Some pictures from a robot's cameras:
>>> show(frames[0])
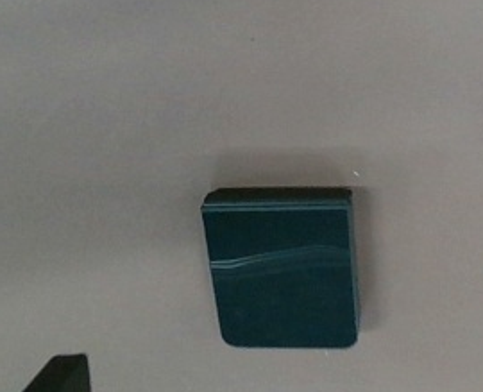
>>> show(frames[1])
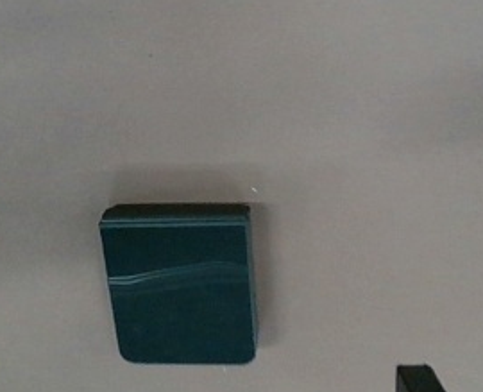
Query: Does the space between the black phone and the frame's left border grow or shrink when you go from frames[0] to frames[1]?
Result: shrink
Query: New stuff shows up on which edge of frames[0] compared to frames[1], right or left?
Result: left
